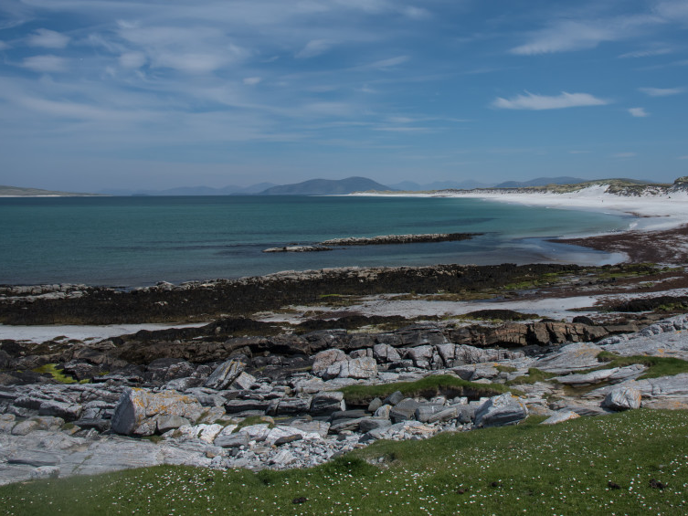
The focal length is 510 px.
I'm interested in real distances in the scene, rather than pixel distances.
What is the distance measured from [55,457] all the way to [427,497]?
10.6 metres

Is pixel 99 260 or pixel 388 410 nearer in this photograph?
pixel 388 410

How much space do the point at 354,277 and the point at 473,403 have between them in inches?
1224

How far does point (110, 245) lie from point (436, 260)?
49.0 meters

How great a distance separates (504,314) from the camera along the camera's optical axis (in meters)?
30.7

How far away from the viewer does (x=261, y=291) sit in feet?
141

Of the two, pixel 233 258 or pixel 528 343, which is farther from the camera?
pixel 233 258

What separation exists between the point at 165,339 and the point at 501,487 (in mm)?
25060

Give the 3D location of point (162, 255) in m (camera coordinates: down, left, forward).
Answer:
(-0.32, 22.42, 66.83)

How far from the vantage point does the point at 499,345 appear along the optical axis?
25.0 metres

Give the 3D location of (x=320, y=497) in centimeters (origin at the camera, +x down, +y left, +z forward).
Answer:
(490, 45, 1049)

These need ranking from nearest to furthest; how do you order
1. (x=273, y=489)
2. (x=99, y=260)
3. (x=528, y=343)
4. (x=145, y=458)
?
(x=273, y=489), (x=145, y=458), (x=528, y=343), (x=99, y=260)

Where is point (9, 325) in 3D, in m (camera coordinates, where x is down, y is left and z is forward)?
(4.44, 21.60, 36.09)

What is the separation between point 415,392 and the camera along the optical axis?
18605 millimetres

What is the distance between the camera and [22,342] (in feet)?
103

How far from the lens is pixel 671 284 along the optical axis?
3523 cm

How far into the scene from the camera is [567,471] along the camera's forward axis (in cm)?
992

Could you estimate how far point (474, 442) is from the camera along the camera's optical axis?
1308cm

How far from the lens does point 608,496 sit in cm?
873

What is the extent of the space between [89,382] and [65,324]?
540 inches

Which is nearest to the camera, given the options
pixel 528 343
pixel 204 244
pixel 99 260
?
pixel 528 343

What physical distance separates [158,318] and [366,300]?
1463 cm

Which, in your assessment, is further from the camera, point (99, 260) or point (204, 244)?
point (204, 244)
